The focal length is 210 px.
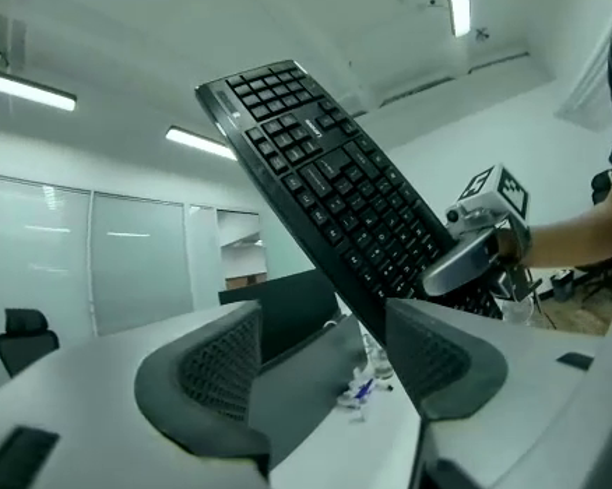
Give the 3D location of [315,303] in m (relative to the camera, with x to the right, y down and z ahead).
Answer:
(0.038, 0.267, 0.955)

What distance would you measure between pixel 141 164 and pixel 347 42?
309.2 centimetres

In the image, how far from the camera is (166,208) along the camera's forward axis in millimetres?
2627

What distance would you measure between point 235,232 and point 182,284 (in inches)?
54.42

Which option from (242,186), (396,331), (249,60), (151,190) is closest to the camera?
(396,331)

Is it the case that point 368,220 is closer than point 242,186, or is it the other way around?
point 368,220

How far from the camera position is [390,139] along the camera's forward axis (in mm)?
2759

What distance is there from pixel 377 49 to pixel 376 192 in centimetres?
298.5

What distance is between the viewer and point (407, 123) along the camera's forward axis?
8.598 ft

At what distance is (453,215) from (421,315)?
21.3 cm

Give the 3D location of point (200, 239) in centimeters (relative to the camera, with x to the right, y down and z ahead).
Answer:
(-154.0, -3.4, 297.7)

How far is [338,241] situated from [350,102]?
346.8cm

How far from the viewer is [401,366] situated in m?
0.083

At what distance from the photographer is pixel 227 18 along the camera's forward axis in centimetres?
130.8

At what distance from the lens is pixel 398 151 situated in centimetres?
269.1

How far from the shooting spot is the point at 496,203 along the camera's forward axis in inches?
6.95

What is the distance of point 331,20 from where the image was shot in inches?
57.25

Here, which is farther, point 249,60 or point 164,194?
point 164,194

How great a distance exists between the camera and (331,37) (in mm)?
1662

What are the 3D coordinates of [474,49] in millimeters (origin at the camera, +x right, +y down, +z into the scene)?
(2422, -2687, 1658)

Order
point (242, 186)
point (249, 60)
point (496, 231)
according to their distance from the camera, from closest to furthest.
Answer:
point (496, 231), point (249, 60), point (242, 186)

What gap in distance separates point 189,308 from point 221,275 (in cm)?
67.7
